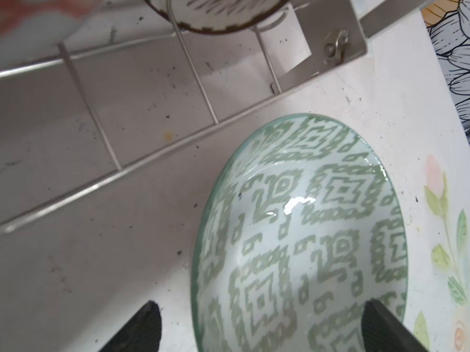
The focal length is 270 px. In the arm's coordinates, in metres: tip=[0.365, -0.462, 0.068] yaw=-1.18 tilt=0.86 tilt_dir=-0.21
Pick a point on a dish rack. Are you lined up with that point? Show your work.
Dish rack: pixel (337, 33)
Where the gripper would land if lowered vertically: (206, 292)
Gap right in the image ≈ 0.036 m
Gap up in the image ≈ 0.116 m
Image right, in the arm's axes = (cos(yaw), sin(yaw)) = (cos(-1.18), sin(-1.18)) = (0.381, -0.925)
Image up, in the arm's axes = (-sin(yaw), cos(yaw)) = (0.925, 0.381)
Move = gap right * image right + gap up * image up = 0.036 * (0.381, -0.925) + 0.116 * (0.925, 0.381) = (0.121, 0.011) m
New position = tip + move = (0.365, -0.462) + (0.121, 0.011) = (0.486, -0.451) m
Length of the move = sqrt(0.121^2 + 0.011^2) = 0.121 m
Lined up (within 0.02 m)? 0.121 >= 0.02, so no
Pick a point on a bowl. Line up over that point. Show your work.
Bowl: pixel (301, 250)
Where the gripper would land if lowered vertically: (206, 292)
Gap right in the image ≈ 0.054 m
Gap up in the image ≈ 0.018 m
Image right, in the arm's axes = (cos(yaw), sin(yaw)) = (cos(-1.18), sin(-1.18)) = (0.381, -0.925)
Image up, in the arm's axes = (-sin(yaw), cos(yaw)) = (0.925, 0.381)
Move = gap right * image right + gap up * image up = 0.054 * (0.381, -0.925) + 0.018 * (0.925, 0.381) = (0.037, -0.043) m
New position = tip + move = (0.365, -0.462) + (0.037, -0.043) = (0.402, -0.505) m
Length of the move = sqrt(0.037^2 + (-0.043)^2) = 0.057 m
Lined up before moving (within 0.02 m)? 0.057 >= 0.02, so no
